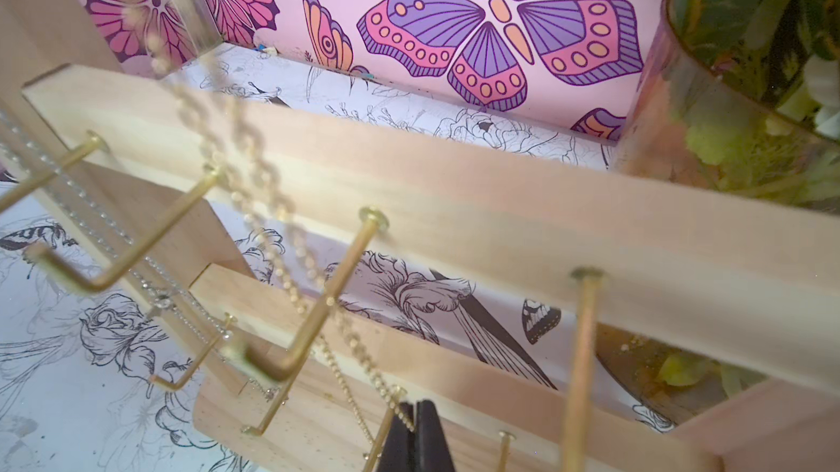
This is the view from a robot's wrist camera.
**From the camera's view, is it false that the hook seen at (70, 158) is to the right of the gripper?**
yes

**Could the gripper sweep through the whole left half of the photo and hit the hook seen at (70, 158)?**
yes

